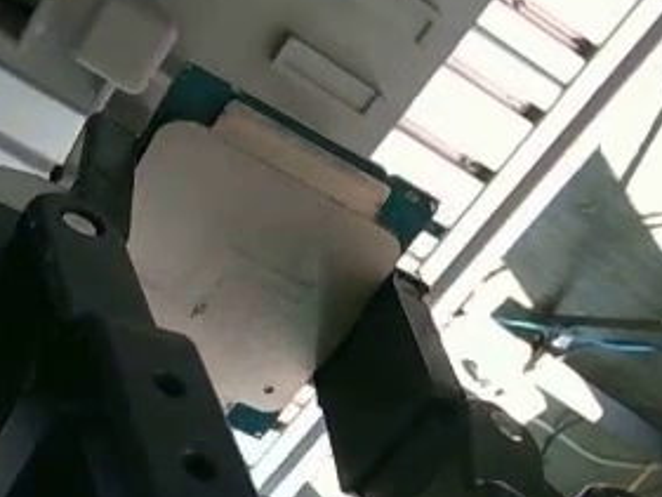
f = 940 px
Seen from the camera, the cpu @ (260,227) lies at a depth of 14cm.
Seen from the camera, the surface at (62,189) lies at a depth of 12cm.
Seen from the camera, the surface at (484,114) lies at a depth of 51cm.
Seen from the camera, the surface at (201,401) lies at a depth of 8cm.
Seen from the camera, the surface at (446,406) lies at a depth of 13cm.
